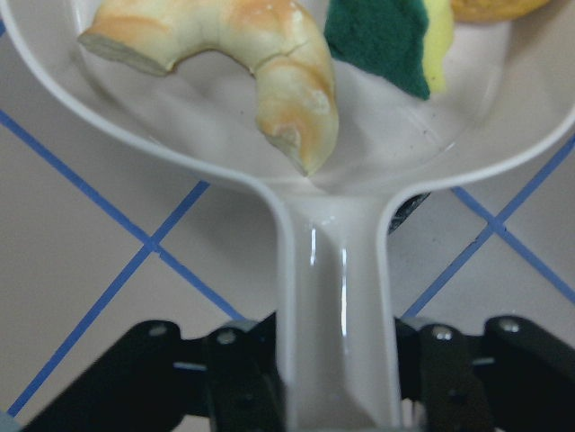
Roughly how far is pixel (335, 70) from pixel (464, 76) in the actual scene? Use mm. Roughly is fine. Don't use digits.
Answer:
Sixty-one millimetres
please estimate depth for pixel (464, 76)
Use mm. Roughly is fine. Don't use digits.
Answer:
One hundred ninety-nine millimetres
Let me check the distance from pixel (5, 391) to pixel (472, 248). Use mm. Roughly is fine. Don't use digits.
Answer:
Four hundred seventy-five millimetres
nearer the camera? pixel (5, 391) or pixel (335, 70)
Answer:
Pixel (335, 70)
